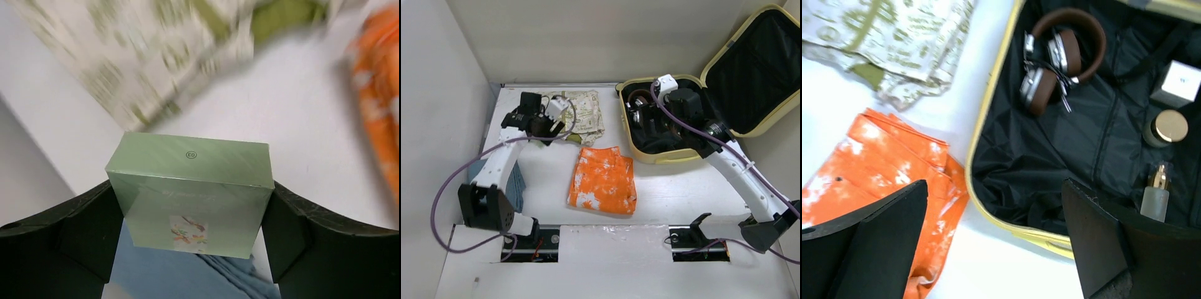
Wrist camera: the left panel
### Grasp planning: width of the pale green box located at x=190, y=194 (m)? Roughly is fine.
0.08 m

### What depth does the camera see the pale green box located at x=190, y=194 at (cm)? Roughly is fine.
12 cm

